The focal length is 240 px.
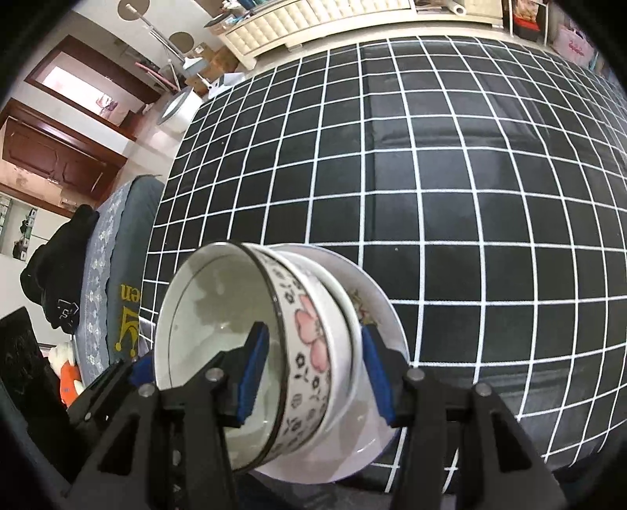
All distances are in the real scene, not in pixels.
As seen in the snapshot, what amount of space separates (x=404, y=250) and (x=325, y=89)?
0.228m

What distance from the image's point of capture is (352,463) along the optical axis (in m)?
0.107

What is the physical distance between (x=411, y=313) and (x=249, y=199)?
195 millimetres

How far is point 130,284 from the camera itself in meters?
0.453

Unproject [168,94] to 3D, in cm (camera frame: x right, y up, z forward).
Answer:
(-167.4, 197.3, 183.7)

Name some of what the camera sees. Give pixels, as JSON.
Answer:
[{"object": "plain white bowl", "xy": [345, 314]}, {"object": "flowered bowl", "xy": [309, 353]}]

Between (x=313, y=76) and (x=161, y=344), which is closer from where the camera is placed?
(x=161, y=344)

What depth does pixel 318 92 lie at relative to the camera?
245 millimetres

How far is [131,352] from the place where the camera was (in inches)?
17.12

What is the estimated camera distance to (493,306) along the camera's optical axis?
0.134m

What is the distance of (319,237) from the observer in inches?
7.95

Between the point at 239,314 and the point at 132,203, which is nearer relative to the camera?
the point at 239,314

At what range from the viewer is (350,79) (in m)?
0.231

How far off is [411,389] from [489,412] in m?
0.030

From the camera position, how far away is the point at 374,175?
19.3 cm

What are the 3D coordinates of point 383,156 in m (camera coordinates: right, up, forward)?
(0.062, 0.098, 0.193)

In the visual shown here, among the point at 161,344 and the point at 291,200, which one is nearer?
the point at 161,344

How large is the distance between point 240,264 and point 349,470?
5.38 inches
